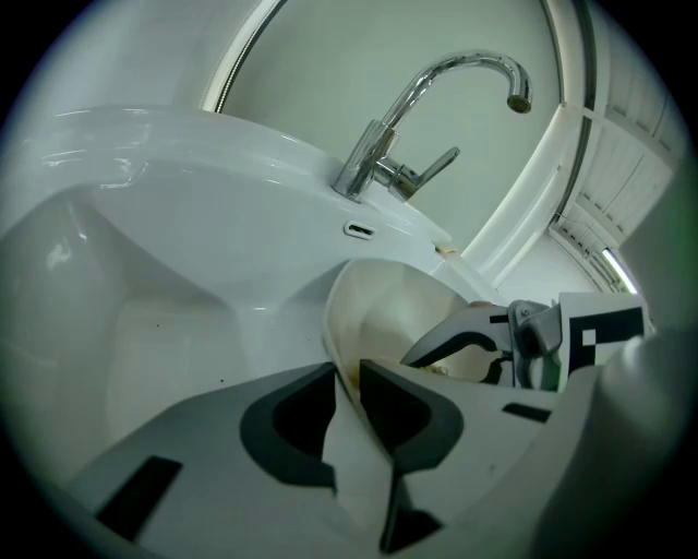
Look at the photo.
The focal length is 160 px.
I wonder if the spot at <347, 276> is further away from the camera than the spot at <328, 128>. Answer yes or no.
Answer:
No
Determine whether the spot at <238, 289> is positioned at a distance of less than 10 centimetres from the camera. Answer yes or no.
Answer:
No
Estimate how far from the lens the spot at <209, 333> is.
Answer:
12.6 centimetres
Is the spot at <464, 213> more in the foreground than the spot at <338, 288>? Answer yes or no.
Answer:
No
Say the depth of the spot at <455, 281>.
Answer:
36.1 centimetres
